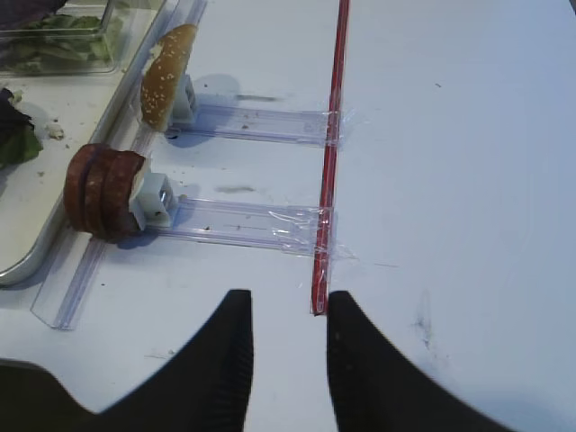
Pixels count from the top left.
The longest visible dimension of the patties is 6.5 centimeters.
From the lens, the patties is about 28.8 centimeters away.
